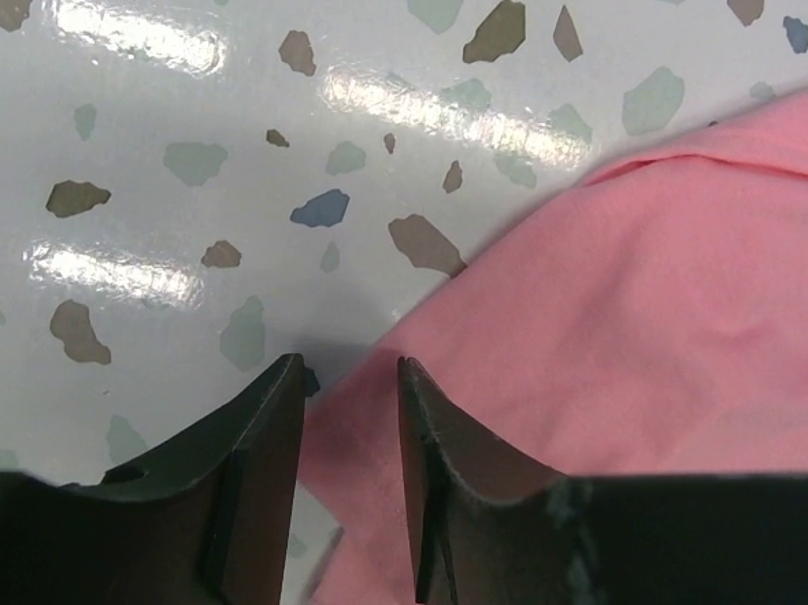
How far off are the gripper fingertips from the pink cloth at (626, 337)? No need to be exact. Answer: The distance separating the pink cloth at (626, 337) from the fingertips is 8 cm.
